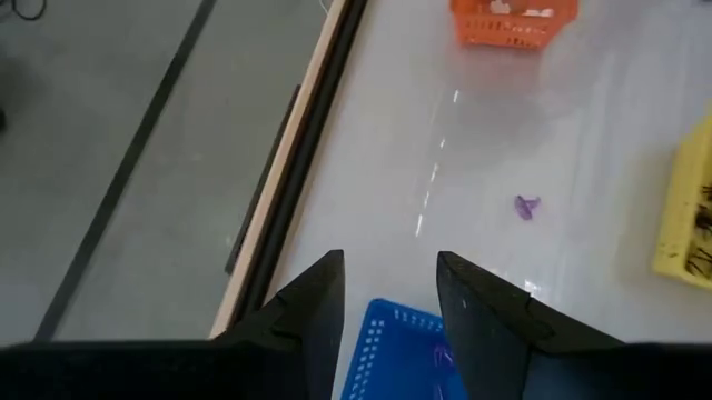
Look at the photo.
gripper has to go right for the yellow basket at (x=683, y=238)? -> Yes.
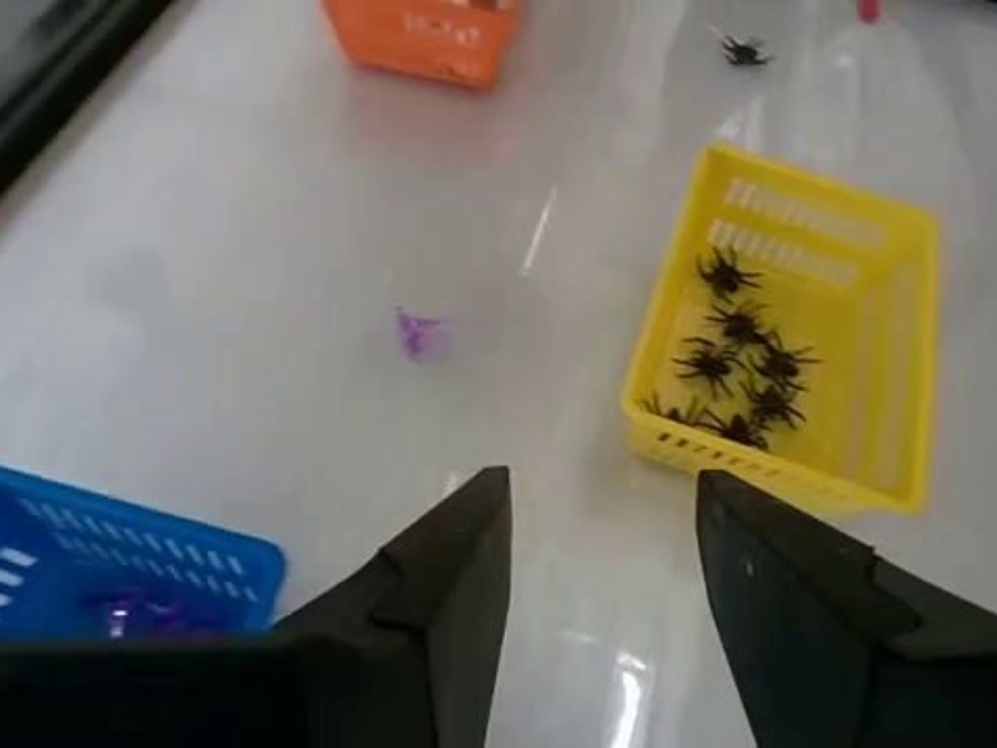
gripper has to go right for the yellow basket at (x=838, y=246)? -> Yes.
